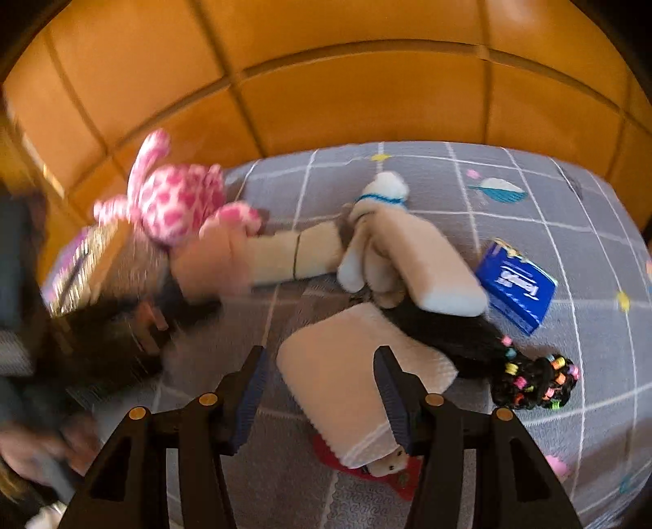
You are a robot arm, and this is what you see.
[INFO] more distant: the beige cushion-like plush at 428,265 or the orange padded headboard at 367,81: The orange padded headboard.
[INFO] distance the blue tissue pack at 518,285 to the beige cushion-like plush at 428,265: 8.7 centimetres.
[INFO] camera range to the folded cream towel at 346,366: 13.6 centimetres.
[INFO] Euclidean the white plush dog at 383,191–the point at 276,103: 26.3 centimetres.
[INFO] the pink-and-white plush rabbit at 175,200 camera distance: 21.3 centimetres.
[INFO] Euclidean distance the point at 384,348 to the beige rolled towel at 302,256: 12.6 centimetres.
